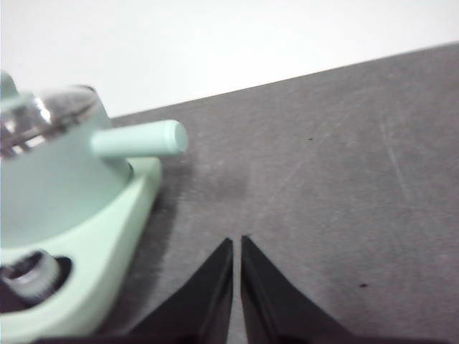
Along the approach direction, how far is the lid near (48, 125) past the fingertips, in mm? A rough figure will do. 159
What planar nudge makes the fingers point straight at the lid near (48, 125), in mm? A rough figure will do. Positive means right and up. (-154, 11)
